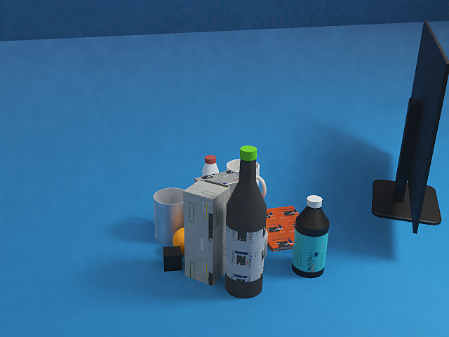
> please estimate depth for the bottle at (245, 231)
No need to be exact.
The bottle at (245, 231) has a depth from the camera of 92 centimetres.
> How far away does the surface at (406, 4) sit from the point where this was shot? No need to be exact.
The estimated depth of the surface at (406, 4) from the camera is 439 centimetres.
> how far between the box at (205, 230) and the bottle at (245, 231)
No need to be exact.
The distance from the box at (205, 230) to the bottle at (245, 231) is 9 centimetres.
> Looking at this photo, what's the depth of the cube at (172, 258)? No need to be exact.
The cube at (172, 258) lies at roughly 105 centimetres from the camera.
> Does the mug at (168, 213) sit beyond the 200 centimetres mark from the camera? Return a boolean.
False
